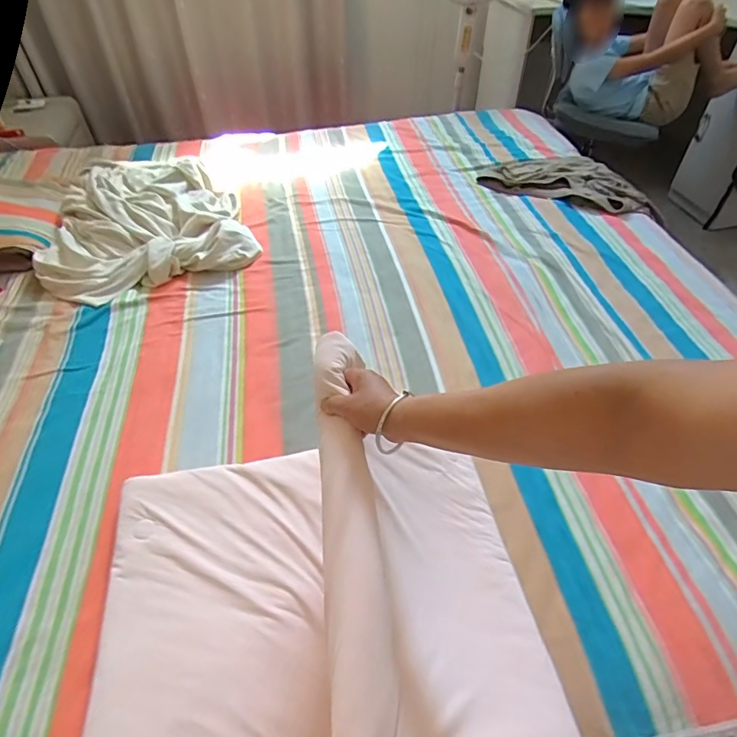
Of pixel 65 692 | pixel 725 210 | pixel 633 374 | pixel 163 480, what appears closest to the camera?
pixel 633 374

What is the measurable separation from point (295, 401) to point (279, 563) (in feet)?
1.132

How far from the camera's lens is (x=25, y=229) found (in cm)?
134.4

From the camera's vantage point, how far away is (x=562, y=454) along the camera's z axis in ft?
1.311

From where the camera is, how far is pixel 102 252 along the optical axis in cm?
129.8

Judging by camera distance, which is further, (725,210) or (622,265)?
(725,210)

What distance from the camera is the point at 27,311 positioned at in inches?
46.15

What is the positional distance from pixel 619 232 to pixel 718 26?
119.1 centimetres

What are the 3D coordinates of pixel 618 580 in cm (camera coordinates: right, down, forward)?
(37.1, 31.4, 72.7)

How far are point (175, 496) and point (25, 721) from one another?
1.086 feet

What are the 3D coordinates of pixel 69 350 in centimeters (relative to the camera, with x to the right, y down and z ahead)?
(-66.5, -4.0, 107.7)

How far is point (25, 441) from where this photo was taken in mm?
927

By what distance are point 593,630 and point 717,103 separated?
88.36 inches

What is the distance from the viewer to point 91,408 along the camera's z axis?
98.9cm

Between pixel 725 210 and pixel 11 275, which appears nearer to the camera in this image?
pixel 11 275

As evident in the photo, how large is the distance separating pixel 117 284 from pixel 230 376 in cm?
44.1

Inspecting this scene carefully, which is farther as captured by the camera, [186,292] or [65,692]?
[186,292]

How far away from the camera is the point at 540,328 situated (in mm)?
1127

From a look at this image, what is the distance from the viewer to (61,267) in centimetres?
122.5

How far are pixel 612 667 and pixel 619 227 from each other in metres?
1.135

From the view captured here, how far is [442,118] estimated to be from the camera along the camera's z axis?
77.37 inches

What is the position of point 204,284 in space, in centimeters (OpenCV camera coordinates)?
(-42.4, -21.7, 125.2)

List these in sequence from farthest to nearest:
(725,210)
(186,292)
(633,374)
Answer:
1. (725,210)
2. (186,292)
3. (633,374)
